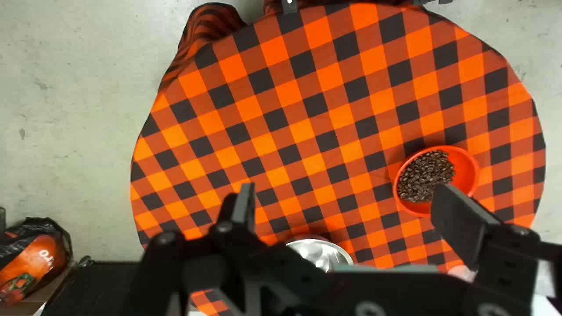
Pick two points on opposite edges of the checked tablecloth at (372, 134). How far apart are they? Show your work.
True span ≈ 81.0 cm
Edges: (149, 116), (545, 149)
Span in the image = √((545 − 149)² + (149 − 116)²) = 397 px
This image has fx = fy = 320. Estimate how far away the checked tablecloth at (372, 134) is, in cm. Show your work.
Depth = focal length × true span / span in the image = 320 × 81.0 / 397 = 65.3 cm
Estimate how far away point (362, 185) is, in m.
0.708
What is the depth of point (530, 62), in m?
1.317
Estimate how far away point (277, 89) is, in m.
0.613
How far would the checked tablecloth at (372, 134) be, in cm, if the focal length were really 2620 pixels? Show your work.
Depth = focal length × true span / span in the image = 2620 × 81.0 / 397 = 534.6 cm
